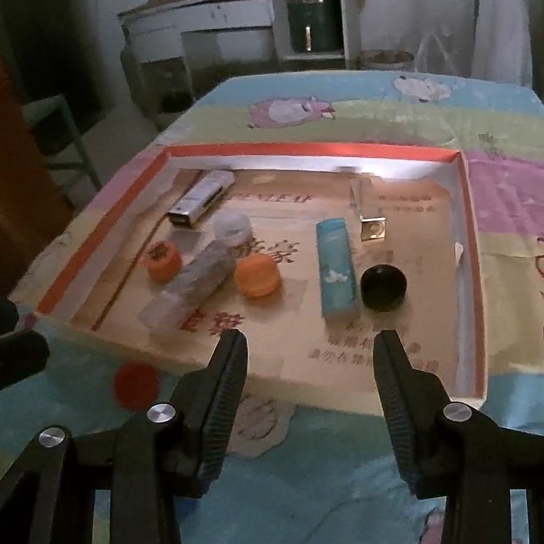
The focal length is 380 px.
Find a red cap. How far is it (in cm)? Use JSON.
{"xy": [136, 384], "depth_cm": 20.7}
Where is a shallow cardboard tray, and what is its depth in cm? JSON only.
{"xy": [471, 287], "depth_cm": 22.6}
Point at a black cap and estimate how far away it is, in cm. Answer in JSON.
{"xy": [383, 289], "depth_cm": 23.8}
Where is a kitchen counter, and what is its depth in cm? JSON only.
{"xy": [233, 10], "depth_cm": 148.9}
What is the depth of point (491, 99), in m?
0.49
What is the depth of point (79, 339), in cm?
22.7
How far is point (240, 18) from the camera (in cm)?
152.3
